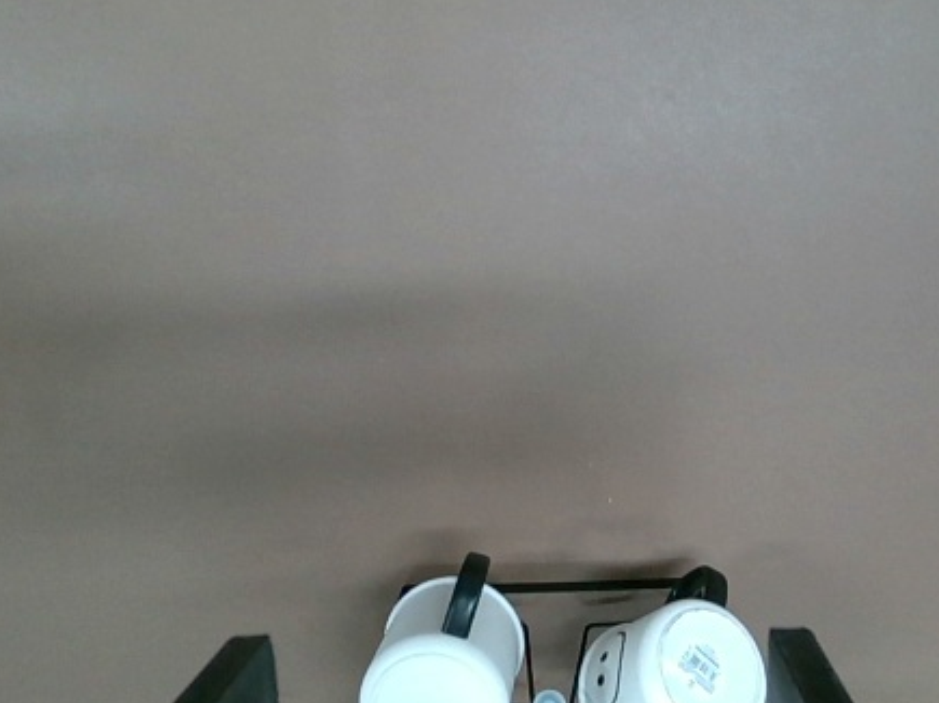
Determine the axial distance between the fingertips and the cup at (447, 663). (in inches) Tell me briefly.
Looks like 11.7in.
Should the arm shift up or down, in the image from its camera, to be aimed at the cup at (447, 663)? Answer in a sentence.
Go down.
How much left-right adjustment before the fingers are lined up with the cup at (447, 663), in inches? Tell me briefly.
Something like 2.4in to the left.
